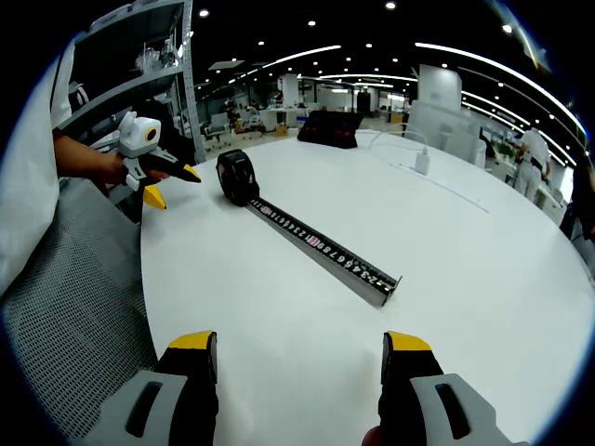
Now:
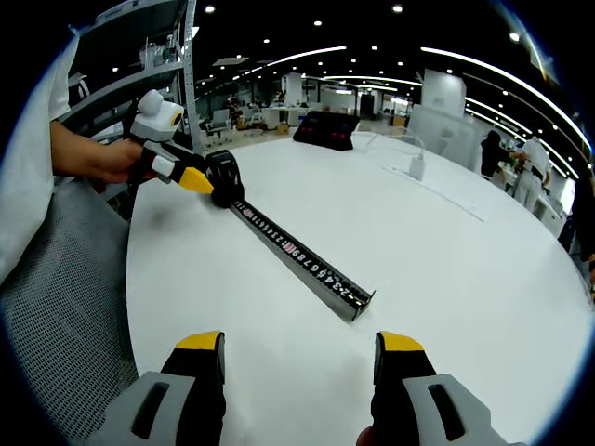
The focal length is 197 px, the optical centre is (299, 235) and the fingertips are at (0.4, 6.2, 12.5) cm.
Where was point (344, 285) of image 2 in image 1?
[371, 273]
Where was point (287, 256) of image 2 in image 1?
[313, 250]
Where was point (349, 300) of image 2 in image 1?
[378, 287]
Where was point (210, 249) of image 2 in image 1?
[226, 247]
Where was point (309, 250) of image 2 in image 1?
[333, 242]
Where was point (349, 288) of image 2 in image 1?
[376, 276]
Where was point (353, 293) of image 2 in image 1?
[381, 280]
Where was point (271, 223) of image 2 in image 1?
[292, 219]
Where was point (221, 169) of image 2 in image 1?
[236, 168]
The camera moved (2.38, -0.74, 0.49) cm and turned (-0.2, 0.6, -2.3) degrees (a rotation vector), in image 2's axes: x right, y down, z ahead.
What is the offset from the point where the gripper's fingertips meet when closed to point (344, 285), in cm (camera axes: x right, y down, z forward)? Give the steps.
In image 1: (371, 273)
Lens distortion: too large to triangulate
Depth ≈ 16.8 cm
Right of the camera ≈ 4.0 cm
Down from the camera ≈ 4.4 cm
From the fingertips = (right, down, depth) - fingertips = (4.0, 4.4, 16.8) - (0.4, 6.2, 12.5) = (3.6, -1.8, 4.3) cm
Between the fingers? no
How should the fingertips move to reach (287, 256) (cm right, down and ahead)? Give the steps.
In image 1: (313, 250)
Lens distortion: small
With the camera's turn undone = (313, 250) rotated by (0.2, -0.6, 2.3) degrees = (310, 250)
Parallax in x = 310 - 287 = 23 px
Pixels from centre = 310 - 299 = 11 px
Depth = (focal length · move right - pixels from centre · move ahead) / parallax = (197 · 2.38 - 11 · 0.49) / 23 = (468.86 - 5.39) / 23 = 463.47 / 23 = 20.2 cm
Right of the camera = (x - centre x) · depth / focal length = (287 - 299) · 20.2 / 197 = -1.2 cm
Down from the camera = (y - centre y) · depth / focal length = (256 - 235) · 20.2 / 197 = 2.2 cm
From the fingertips = (right, down, depth) - fingertips = (-1.2, 2.2, 20.2) - (0.4, 6.2, 12.5) = (-1.6, -4.0, 7.7) cm
Between the fingers? no
